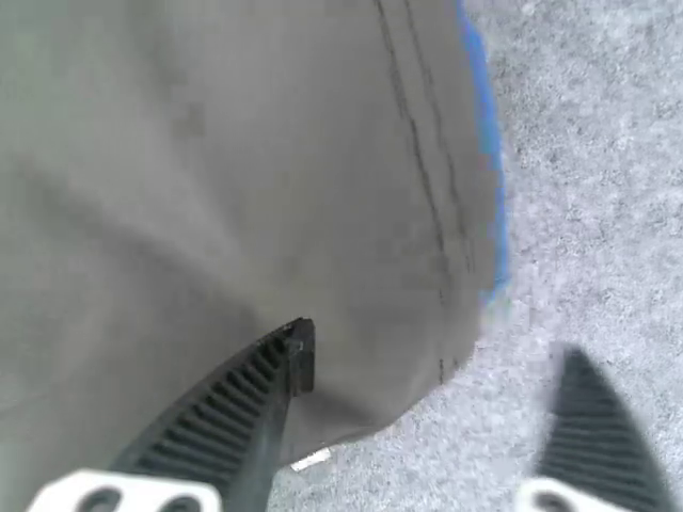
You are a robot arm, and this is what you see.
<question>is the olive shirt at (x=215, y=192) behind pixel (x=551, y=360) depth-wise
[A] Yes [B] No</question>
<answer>B</answer>
